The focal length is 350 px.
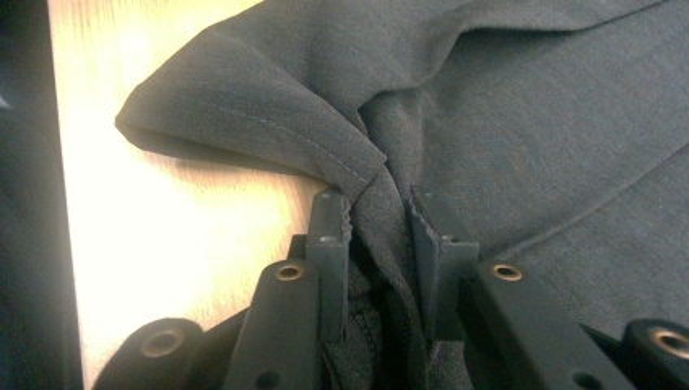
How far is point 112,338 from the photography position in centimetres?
10.6

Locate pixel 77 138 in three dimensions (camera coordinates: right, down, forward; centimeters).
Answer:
(-9.4, -2.0, 12.3)

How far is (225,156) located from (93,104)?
66 mm

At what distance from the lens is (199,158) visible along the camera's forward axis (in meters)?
0.100

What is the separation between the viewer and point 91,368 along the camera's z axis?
0.102 m

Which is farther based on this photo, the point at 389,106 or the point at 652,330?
the point at 389,106

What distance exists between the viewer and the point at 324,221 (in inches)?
3.34

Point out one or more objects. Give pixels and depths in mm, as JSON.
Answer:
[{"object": "stitched hem", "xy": [382, 203], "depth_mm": 98}]

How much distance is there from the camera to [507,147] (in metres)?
0.146

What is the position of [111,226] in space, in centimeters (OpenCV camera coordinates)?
(-7.6, 1.0, 11.5)

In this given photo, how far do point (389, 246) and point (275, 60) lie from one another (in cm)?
7.2

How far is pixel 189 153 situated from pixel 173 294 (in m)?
0.046

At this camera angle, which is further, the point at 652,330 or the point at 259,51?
the point at 259,51

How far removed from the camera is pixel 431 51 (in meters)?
0.144

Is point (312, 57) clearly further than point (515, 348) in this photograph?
Yes

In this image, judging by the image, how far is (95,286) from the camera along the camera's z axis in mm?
109

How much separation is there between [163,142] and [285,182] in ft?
0.118

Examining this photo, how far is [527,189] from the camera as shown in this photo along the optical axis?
0.451ft
